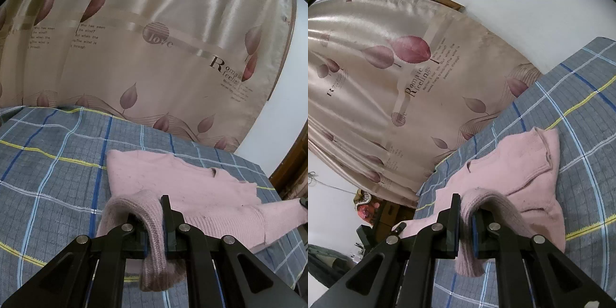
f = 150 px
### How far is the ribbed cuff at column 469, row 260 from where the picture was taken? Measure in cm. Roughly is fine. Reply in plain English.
The ribbed cuff at column 469, row 260 sits about 8 centimetres away.

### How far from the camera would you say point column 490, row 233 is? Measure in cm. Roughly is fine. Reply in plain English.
About 7 centimetres.

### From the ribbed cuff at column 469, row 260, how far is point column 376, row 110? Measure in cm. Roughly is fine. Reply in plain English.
roughly 68 centimetres

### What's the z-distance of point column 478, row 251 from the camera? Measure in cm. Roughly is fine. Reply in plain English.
I'd say 6 centimetres.

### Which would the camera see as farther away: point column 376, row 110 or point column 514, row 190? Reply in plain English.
point column 376, row 110

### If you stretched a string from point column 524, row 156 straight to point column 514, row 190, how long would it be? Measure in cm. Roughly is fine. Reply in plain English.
Around 7 centimetres, point to point.

